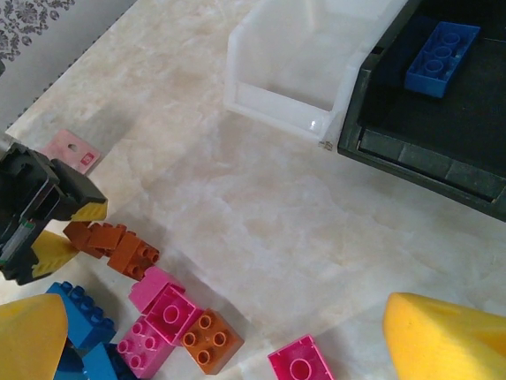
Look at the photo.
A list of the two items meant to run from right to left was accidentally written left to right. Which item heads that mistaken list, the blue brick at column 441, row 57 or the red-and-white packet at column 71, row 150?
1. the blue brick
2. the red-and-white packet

2. the red-and-white packet

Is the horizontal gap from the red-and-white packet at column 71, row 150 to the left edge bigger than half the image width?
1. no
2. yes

1. no

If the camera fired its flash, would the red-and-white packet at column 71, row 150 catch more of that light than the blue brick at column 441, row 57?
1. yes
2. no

2. no

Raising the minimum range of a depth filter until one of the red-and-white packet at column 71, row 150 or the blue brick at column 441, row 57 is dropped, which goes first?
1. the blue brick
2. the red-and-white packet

1. the blue brick

